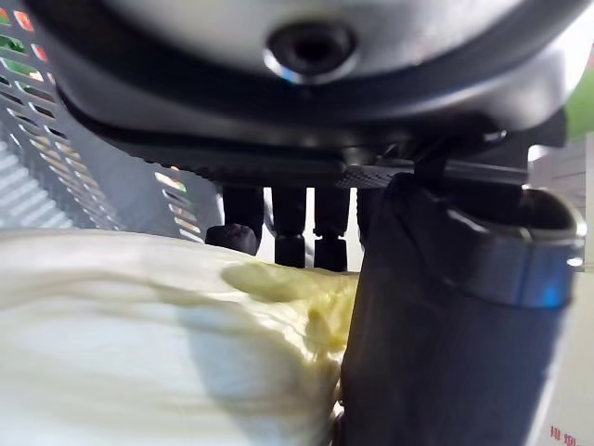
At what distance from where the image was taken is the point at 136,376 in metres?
0.068

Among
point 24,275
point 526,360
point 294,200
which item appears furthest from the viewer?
point 294,200

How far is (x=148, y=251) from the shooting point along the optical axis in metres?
0.099

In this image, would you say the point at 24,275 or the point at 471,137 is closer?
the point at 471,137

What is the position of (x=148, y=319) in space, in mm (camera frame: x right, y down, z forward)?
(-47, 24, 81)

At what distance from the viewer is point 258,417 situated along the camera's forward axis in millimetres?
71

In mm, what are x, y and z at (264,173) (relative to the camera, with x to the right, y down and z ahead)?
(-12, -18, 76)

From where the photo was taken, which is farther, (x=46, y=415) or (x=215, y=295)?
(x=215, y=295)

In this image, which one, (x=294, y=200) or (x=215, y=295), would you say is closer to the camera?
(x=215, y=295)

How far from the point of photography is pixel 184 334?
8.0 cm

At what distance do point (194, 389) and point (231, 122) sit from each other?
0.213 ft

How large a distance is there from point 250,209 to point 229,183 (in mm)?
38

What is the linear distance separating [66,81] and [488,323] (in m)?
0.078

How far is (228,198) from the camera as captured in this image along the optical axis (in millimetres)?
124

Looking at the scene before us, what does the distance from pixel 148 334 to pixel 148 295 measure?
0.013 meters

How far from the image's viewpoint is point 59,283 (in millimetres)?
79

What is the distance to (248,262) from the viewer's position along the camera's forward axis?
104mm

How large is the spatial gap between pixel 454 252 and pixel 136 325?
3.30 inches

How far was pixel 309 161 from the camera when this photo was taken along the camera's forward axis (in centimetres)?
6.1

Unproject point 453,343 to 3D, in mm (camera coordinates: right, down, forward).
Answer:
(23, 17, 44)

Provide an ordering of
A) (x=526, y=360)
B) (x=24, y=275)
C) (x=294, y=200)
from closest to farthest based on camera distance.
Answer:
(x=526, y=360) → (x=24, y=275) → (x=294, y=200)

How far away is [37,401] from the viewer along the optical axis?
61 millimetres

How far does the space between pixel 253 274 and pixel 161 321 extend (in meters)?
0.032
